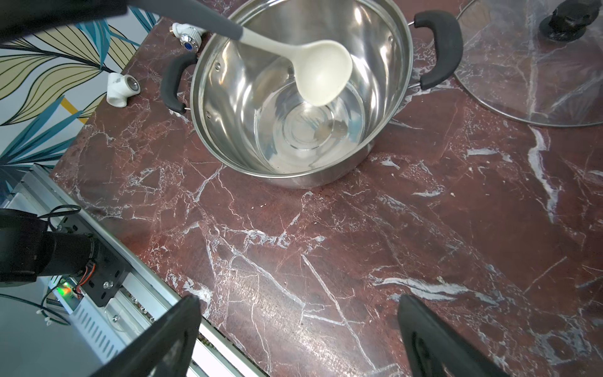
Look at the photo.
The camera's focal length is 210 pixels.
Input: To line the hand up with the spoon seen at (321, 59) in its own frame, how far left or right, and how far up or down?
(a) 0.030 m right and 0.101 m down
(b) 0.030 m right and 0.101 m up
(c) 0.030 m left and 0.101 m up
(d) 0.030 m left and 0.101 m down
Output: b
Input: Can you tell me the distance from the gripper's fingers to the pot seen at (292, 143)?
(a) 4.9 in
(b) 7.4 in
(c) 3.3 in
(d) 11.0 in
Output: d
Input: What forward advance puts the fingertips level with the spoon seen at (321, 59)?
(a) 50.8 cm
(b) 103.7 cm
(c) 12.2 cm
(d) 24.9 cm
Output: d
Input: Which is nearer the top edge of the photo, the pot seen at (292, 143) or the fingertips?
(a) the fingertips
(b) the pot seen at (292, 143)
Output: b
